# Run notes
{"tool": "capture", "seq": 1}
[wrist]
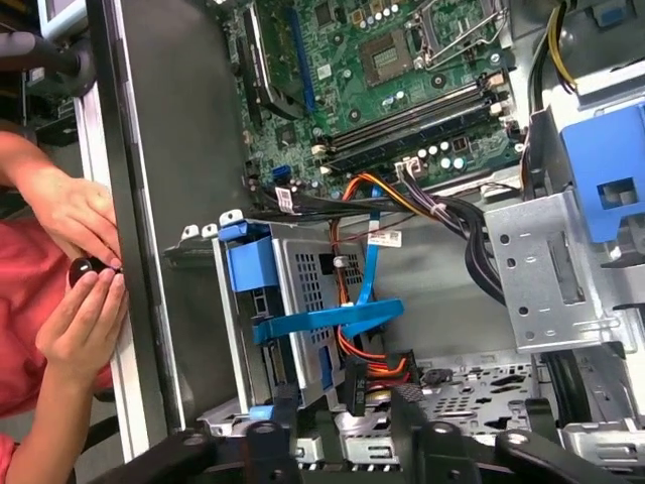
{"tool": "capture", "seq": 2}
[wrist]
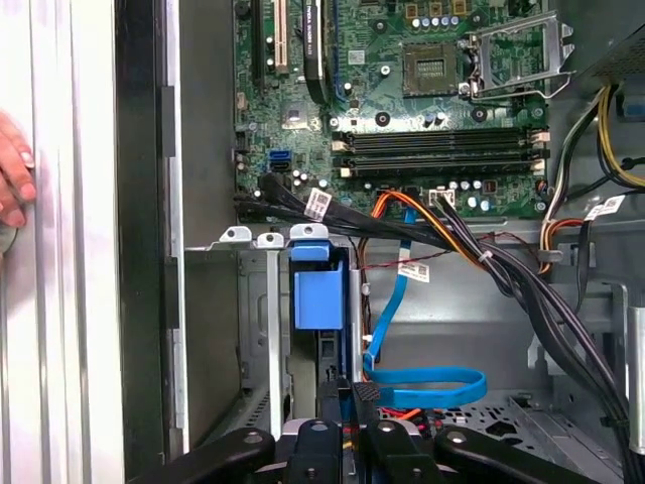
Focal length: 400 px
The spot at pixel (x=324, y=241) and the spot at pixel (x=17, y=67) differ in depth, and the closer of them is the spot at pixel (x=324, y=241).
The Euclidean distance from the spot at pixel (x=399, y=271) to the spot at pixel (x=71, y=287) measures 30.0 cm.
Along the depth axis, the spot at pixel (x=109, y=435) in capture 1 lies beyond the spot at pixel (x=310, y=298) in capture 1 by 64.4 cm.
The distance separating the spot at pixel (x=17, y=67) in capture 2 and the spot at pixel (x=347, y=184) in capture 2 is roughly 33.4 cm.
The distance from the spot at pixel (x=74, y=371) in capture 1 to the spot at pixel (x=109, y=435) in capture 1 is 50.1 cm.
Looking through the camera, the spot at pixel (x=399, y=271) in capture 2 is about 26.8 cm away.
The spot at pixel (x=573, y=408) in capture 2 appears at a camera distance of 28.4 cm.
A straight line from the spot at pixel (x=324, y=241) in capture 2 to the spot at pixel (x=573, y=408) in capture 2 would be 23.8 cm long.
